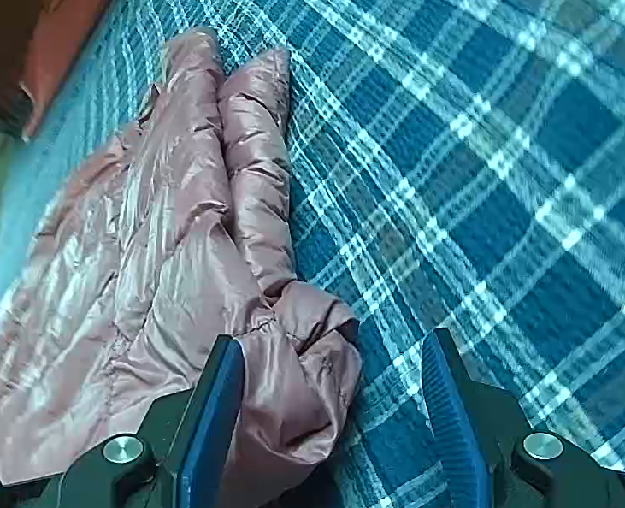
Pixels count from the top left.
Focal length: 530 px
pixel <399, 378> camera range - 15.4cm.
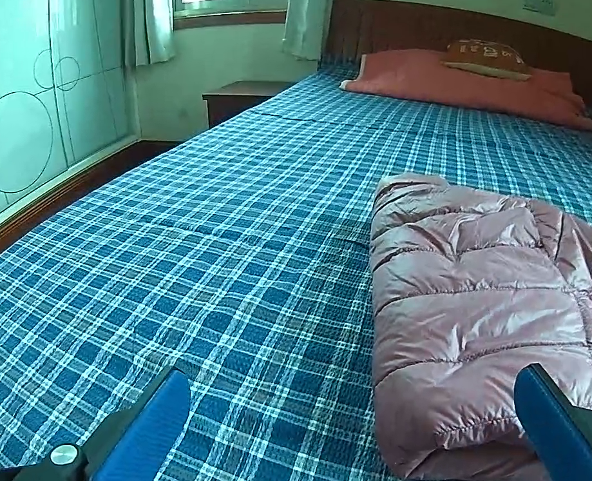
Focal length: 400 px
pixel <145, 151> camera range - 298.6cm.
